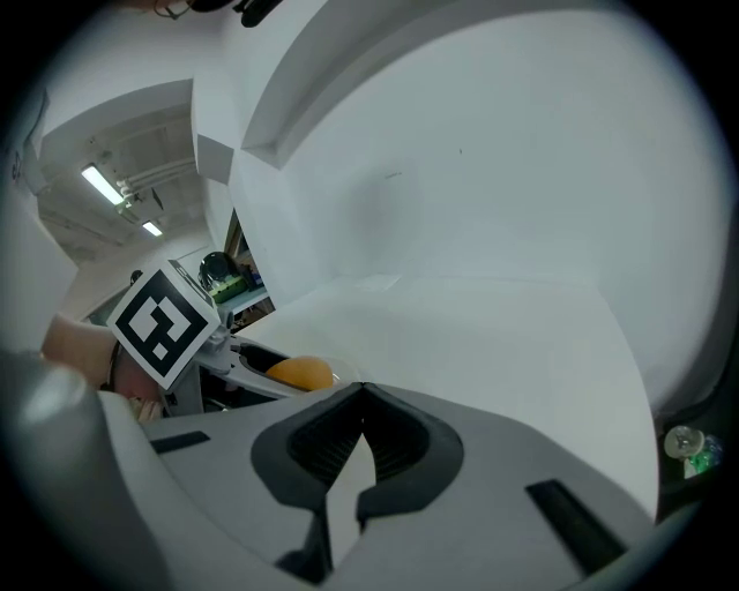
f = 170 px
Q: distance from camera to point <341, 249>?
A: 676 mm
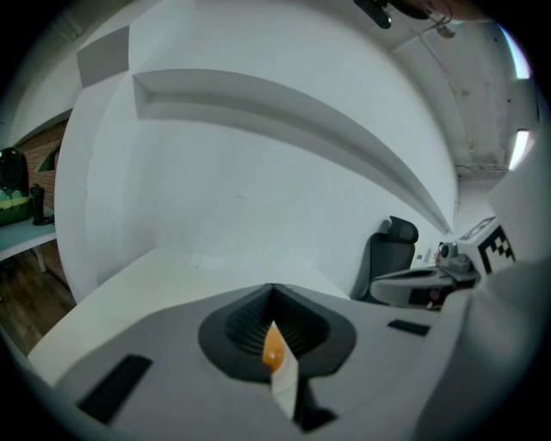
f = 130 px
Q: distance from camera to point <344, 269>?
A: 743 mm
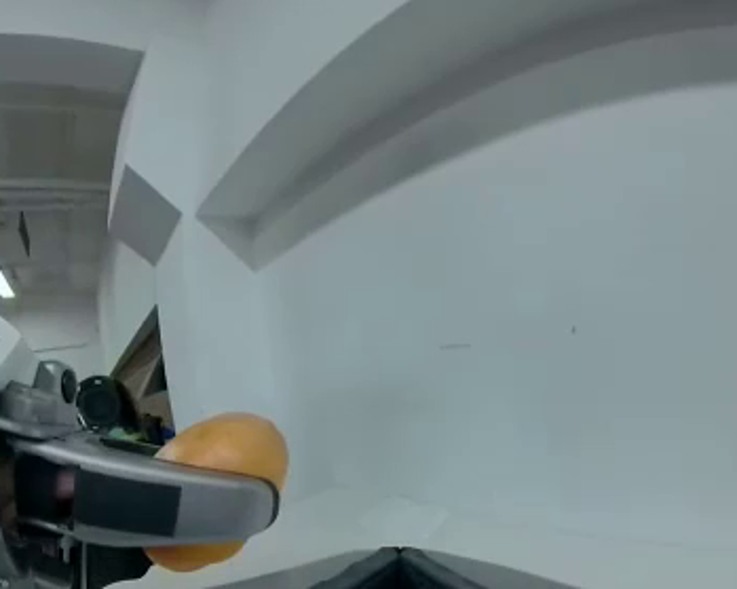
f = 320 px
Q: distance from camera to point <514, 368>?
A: 401 mm
